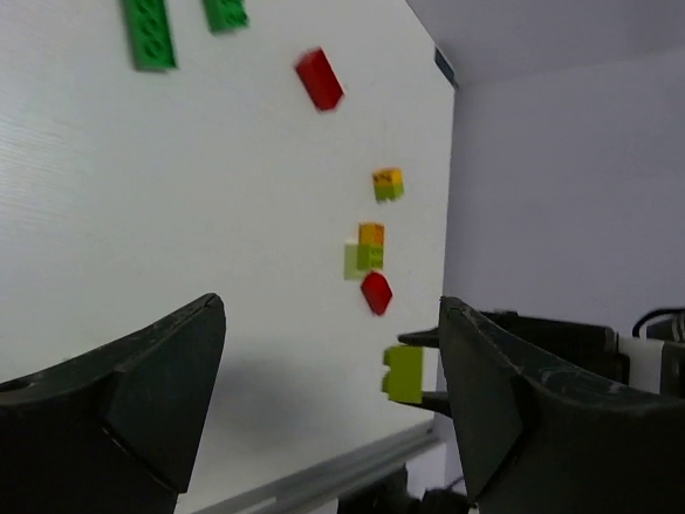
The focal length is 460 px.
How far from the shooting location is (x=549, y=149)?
88.0 cm

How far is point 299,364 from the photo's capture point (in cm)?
52.9

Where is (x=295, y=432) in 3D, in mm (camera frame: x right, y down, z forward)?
(-53, 201, 525)

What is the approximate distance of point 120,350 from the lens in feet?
0.316

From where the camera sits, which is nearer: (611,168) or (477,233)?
(611,168)

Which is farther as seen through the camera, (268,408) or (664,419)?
(268,408)

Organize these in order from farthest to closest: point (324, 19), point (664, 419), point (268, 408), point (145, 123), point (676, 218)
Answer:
point (676, 218) → point (324, 19) → point (268, 408) → point (145, 123) → point (664, 419)

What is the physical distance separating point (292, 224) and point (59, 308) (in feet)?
0.837

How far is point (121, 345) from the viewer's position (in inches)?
3.90

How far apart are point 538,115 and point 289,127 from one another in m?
0.610

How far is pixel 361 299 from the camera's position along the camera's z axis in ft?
2.096

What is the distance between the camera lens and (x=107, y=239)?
1.105 feet

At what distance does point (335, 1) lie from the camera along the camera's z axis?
1.881 feet

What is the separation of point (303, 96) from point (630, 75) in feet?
2.161

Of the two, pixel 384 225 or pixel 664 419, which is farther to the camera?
pixel 384 225

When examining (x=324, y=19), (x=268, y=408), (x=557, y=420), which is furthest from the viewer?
(x=324, y=19)

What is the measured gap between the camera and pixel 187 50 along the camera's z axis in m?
0.391

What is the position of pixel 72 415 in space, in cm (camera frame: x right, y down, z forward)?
(-4.1, 2.4, 6.9)

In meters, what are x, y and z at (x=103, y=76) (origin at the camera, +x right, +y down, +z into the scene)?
(-0.173, -0.131, 0.331)

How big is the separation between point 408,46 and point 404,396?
649 millimetres

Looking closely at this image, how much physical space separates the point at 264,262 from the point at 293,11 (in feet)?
0.923

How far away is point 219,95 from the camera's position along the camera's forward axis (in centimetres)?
42.2

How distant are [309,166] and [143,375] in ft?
1.517
